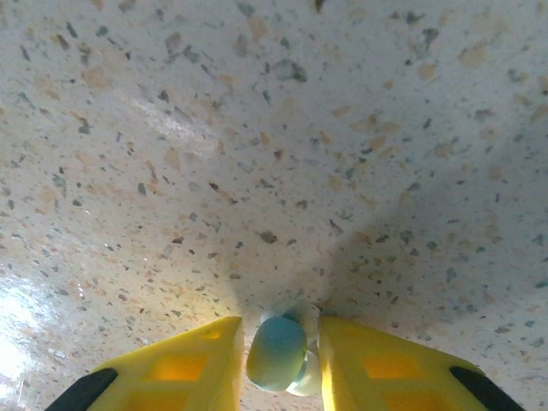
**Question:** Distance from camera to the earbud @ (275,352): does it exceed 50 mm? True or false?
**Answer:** True.

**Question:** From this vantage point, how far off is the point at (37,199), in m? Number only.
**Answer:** 0.083

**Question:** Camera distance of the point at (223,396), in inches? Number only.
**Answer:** 2.5

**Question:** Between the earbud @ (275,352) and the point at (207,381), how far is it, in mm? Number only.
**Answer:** 27

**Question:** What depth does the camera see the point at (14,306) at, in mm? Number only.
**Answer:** 110

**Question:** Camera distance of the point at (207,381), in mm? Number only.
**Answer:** 59

